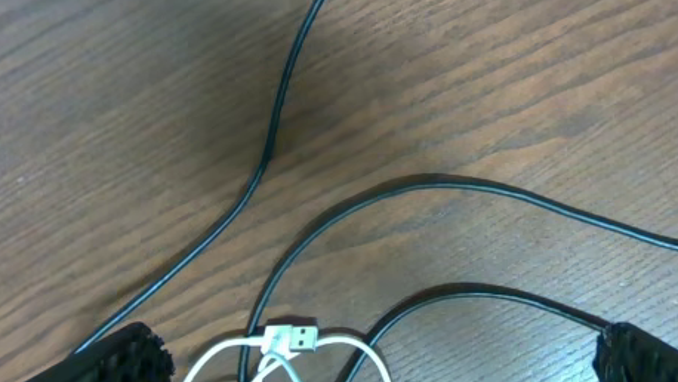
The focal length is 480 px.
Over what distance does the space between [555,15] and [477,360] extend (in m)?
0.177

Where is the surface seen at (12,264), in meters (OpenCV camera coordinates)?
(-0.173, 0.039, 0.271)

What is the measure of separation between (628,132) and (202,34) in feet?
0.743

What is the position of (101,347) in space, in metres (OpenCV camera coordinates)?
(-0.040, 0.026, 0.084)

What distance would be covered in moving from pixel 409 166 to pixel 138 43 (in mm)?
162

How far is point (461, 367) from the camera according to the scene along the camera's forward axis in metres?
0.229

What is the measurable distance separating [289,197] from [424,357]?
0.340ft

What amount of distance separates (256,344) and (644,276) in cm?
19.1

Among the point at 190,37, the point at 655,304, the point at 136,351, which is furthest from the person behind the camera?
the point at 190,37

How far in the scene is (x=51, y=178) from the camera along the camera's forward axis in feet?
0.890

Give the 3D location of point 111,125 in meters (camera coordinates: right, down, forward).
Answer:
(-0.121, -0.036, 0.268)

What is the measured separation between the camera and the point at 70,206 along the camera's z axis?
268 mm

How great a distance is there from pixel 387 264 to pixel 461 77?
0.333ft

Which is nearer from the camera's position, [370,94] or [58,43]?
[370,94]

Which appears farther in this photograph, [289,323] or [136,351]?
[289,323]

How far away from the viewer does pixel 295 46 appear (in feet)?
0.832

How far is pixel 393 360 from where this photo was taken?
23.4cm

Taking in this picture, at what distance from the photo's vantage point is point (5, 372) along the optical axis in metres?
0.266

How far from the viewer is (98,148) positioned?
0.268 meters

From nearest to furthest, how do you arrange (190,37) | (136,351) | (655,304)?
1. (136,351)
2. (655,304)
3. (190,37)

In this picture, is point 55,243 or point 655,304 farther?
point 55,243

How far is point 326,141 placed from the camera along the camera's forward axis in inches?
9.78

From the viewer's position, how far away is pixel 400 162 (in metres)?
0.241
